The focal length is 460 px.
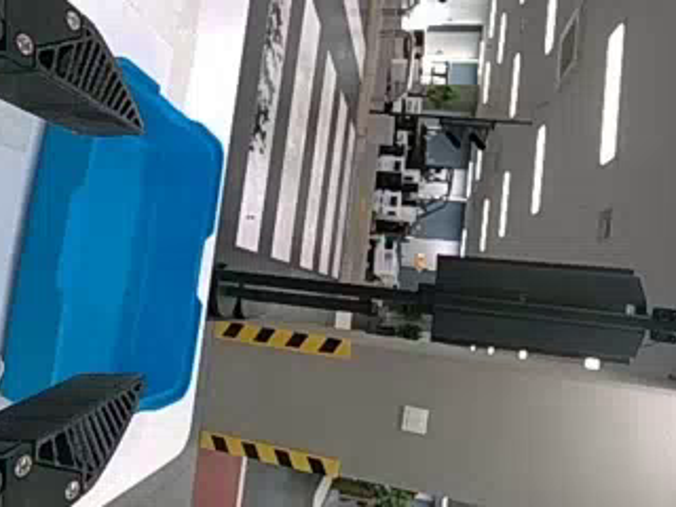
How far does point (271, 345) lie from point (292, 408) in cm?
36.0

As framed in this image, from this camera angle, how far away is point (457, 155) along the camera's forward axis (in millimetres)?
8630

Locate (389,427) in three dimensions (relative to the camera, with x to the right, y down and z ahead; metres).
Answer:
(0.263, 0.908, 2.408)

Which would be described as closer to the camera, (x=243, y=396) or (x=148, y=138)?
(x=148, y=138)

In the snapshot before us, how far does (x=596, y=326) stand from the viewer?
163.5 centimetres

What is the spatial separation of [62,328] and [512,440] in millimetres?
2408

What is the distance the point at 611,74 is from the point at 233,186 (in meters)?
3.833

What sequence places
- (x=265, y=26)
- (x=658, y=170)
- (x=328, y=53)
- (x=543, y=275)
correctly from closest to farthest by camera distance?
(x=543, y=275)
(x=265, y=26)
(x=658, y=170)
(x=328, y=53)

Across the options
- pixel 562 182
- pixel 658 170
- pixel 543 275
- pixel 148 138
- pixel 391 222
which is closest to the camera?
pixel 148 138

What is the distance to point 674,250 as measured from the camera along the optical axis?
312.0 cm

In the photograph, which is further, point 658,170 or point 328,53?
point 328,53

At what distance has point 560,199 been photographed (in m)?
5.599

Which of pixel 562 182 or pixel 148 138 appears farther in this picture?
pixel 562 182

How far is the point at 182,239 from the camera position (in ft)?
1.845

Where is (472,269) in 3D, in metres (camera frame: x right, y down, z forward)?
(0.506, 0.060, 1.786)

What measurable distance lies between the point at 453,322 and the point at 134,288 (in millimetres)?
1417

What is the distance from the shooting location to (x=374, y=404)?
7.980ft

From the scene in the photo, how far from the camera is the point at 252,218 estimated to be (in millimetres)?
3058

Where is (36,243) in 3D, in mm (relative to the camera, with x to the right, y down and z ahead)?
(-247, -8, 357)

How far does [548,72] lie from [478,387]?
19.449 ft

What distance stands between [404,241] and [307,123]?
5030 mm

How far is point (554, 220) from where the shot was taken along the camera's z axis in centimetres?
574.5

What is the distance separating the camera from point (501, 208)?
853.8 centimetres
